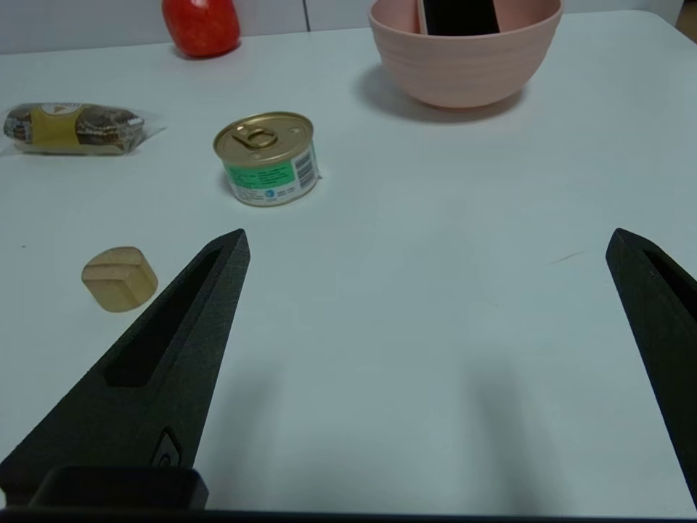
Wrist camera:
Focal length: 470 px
- Next: pixel (51, 383) or pixel (494, 190), which is closer to the camera?
Options: pixel (494, 190) | pixel (51, 383)
- pixel (51, 383)
- What's the camera depth reading for pixel (653, 485)?
Options: 27.8 cm | 47.0 cm | 16.5 cm
- 16.5 cm
- Which is further into the scene, pixel (427, 168) or pixel (443, 237)?
Options: pixel (443, 237) | pixel (427, 168)
- pixel (427, 168)
